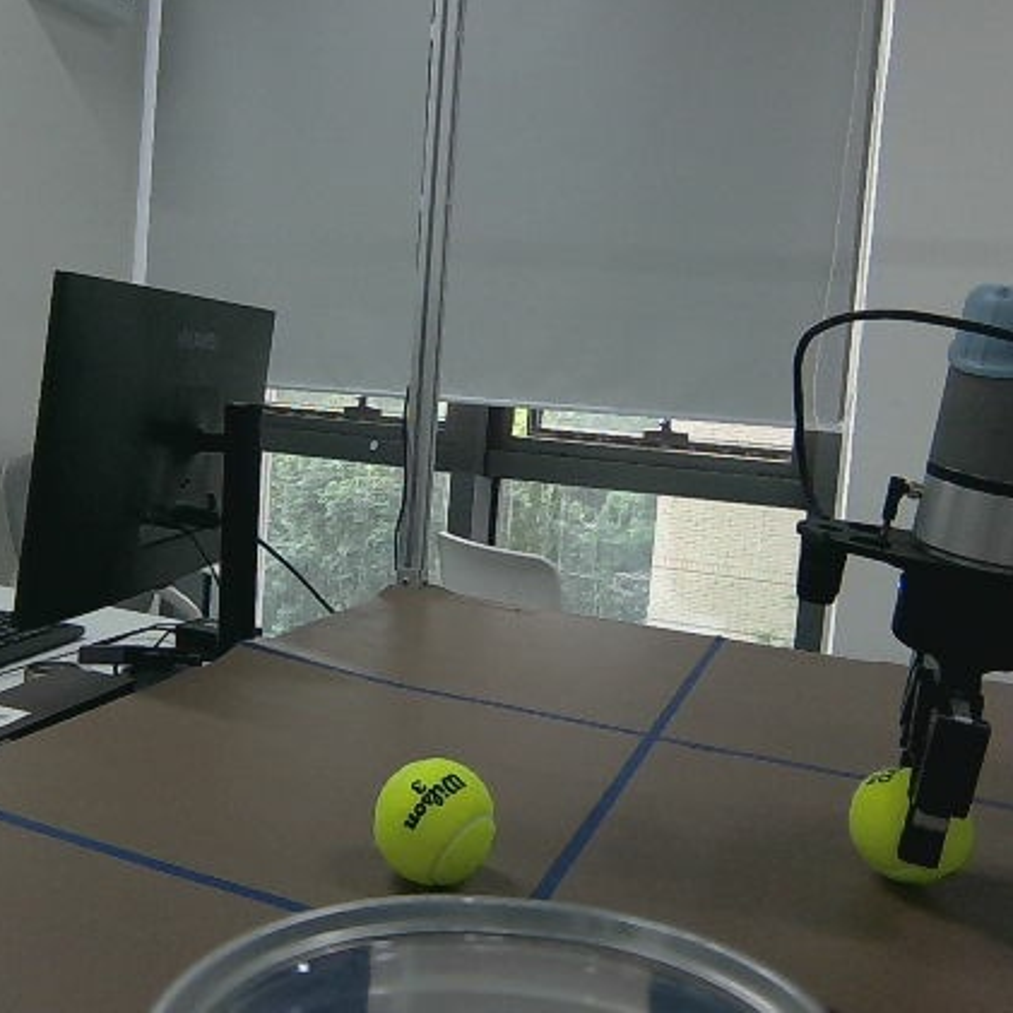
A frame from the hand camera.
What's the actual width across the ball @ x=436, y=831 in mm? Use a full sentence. Measured across, the ball @ x=436, y=831 comes to 67 mm.
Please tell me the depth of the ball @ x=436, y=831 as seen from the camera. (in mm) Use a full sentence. The photo places the ball @ x=436, y=831 at a depth of 606 mm.
